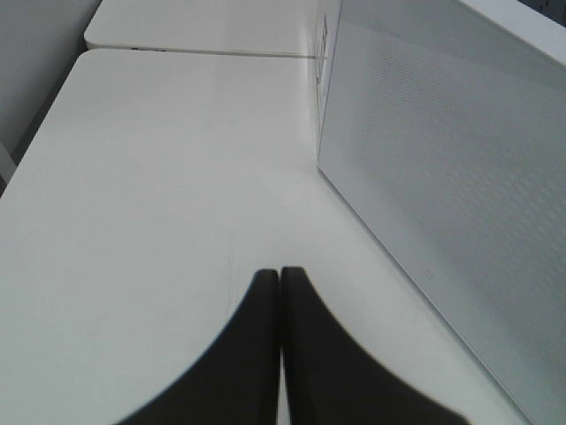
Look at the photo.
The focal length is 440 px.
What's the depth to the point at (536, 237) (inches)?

About 10.6in.

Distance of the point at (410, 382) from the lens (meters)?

I'd say 0.349m.

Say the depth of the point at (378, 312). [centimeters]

About 38.7cm from the camera.

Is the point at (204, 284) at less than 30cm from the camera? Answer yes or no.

No.

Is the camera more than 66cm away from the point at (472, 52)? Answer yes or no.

No.

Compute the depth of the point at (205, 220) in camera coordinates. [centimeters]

The camera is 44.8cm from the point at (205, 220).

